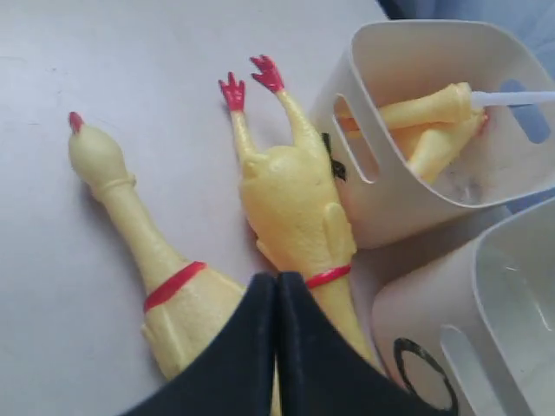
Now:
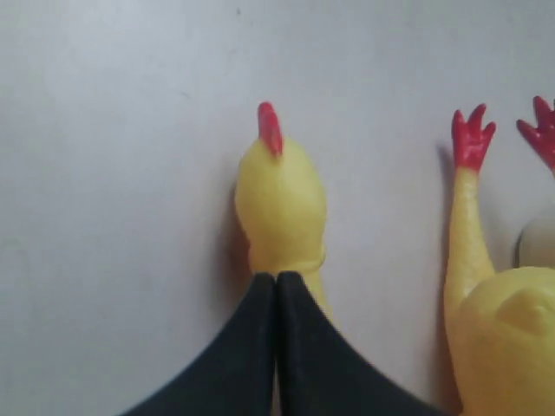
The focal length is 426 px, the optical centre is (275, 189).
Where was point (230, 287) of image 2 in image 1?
[93, 216]
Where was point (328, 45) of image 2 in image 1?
[124, 67]
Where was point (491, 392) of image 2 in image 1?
[254, 219]
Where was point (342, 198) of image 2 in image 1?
[158, 151]
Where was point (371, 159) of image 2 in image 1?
[173, 125]
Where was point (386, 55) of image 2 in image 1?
[169, 60]
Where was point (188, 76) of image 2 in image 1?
[34, 113]
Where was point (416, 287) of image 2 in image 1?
[223, 188]
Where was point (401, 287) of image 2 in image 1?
[212, 190]
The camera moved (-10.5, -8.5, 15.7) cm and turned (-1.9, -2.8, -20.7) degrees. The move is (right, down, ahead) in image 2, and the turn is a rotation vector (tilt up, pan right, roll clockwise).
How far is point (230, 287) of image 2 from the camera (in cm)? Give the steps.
In image 1: (93, 216)
Lens distortion: small
Without the rotation = (93, 216) rotated by (1.9, 2.8, 20.7) degrees = (121, 141)
Disparity in y = 141 - 287 = -146 px
Pixels from centre = 141 - 189 = -48 px
Depth = (focal length * move down - pixels from centre * move ahead) / disparity = (426 * (-8.5) - (-48) * 15.7) / (-146) = (-3621 - (-753.6)) / (-146) = -2867.4 / (-146) = 19.6 cm
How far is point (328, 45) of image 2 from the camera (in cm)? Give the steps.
In image 1: (124, 67)
Lens distortion: small
Without the rotation = (124, 67) rotated by (1.9, 2.8, 20.7) degrees = (200, 12)
Disparity in x = 200 - 328 = -128 px
Pixels from centre = 200 - 275 = -75 px
Depth = (focal length * move right - pixels from centre * move ahead) / disparity = (426 * (-10.5) - (-75) * 15.7) / (-128) = (-4473 - (-1177.5)) / (-128) = -3295.5 / (-128) = 25.7 cm
